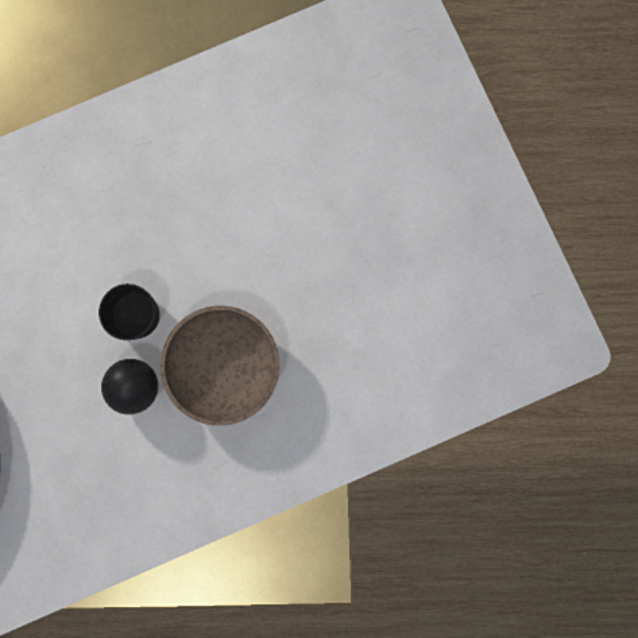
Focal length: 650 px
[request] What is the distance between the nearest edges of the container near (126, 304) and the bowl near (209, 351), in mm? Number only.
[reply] 15
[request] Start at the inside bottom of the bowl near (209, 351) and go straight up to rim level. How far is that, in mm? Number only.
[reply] 27
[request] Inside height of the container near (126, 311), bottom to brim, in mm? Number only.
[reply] 25
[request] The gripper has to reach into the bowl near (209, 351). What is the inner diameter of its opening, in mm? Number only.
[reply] 83
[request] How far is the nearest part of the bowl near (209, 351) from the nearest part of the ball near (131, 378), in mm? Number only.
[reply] 6
